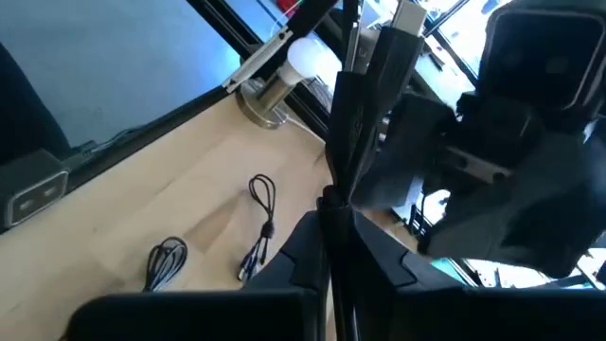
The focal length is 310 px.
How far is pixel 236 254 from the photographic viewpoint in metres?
0.366

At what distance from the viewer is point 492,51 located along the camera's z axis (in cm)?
15.3

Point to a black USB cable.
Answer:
[365, 85]

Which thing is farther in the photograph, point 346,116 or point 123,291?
point 123,291

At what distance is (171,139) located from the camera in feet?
1.273

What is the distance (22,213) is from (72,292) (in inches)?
2.89

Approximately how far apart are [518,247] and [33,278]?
0.327 m

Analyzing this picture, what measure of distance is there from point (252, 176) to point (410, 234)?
0.395 meters

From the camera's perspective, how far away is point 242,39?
0.594 meters

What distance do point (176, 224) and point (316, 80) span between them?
1.558 feet

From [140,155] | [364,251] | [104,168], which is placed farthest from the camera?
[140,155]

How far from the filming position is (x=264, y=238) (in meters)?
0.396

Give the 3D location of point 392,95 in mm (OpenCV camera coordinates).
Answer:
(24, -22, 89)

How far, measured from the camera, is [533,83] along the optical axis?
14.5 cm

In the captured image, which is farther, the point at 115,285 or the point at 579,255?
the point at 115,285

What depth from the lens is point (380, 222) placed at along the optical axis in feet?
2.026

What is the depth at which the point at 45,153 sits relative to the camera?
24.4cm

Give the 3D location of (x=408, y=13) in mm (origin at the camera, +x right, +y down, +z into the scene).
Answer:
(27, -43, 83)
